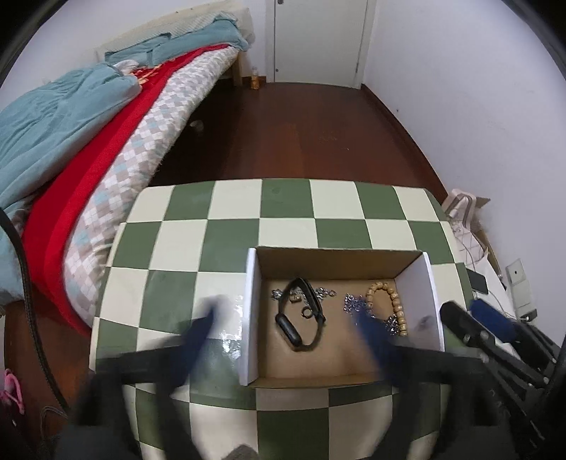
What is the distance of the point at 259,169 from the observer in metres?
1.005

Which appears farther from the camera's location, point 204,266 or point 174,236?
point 174,236

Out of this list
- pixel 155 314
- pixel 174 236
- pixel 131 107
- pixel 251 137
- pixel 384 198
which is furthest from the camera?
pixel 251 137

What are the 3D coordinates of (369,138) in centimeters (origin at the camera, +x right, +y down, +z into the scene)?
(54.2, -65.9, 121.5)

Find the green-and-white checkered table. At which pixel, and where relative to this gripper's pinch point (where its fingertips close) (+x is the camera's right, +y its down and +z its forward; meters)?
[212,248], offset (-0.096, -0.025, 0.143)

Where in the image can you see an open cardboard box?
(252, 311)

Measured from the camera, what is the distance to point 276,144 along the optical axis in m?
1.118

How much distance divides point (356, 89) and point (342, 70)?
0.854ft

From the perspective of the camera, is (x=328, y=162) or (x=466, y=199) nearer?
(x=466, y=199)

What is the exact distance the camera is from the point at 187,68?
2.320ft

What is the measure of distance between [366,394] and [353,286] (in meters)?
0.133

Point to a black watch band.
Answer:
(301, 326)

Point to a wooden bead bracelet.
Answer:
[389, 301]

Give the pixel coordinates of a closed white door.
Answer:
[318,39]

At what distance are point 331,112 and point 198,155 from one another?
99.6 cm

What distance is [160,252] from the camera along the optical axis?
0.875ft

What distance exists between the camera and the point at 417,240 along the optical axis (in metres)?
0.289

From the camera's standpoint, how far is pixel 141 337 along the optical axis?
0.674 feet

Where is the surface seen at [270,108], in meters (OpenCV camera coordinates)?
(-0.110, -0.965, 1.372)

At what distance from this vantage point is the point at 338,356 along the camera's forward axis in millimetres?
209

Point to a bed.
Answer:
[105,124]

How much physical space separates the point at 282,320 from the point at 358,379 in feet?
0.302

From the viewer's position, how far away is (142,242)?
0.897 feet
